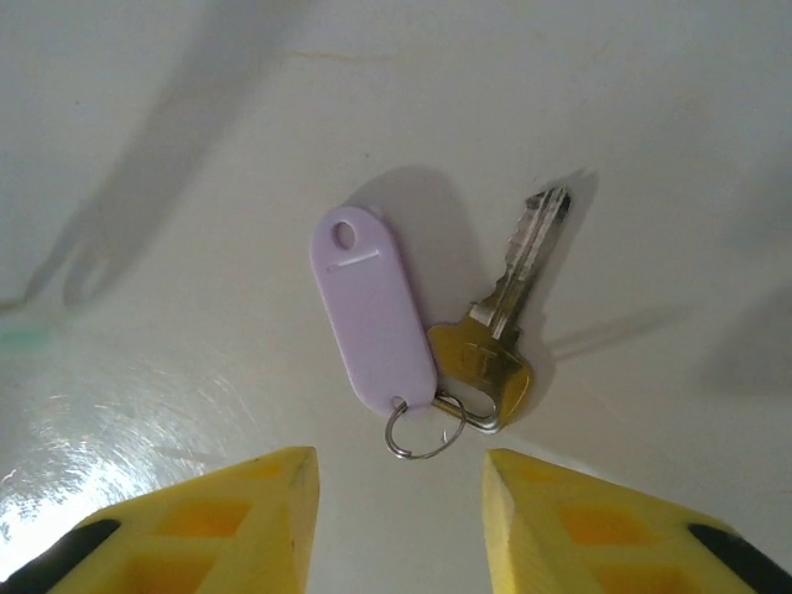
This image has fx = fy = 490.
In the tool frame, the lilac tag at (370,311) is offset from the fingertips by 6 millimetres left, 22 millimetres up and 23 millimetres forward.
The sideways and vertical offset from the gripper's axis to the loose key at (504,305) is 20 millimetres right and 27 millimetres up.
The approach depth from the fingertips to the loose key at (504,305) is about 17 millimetres.
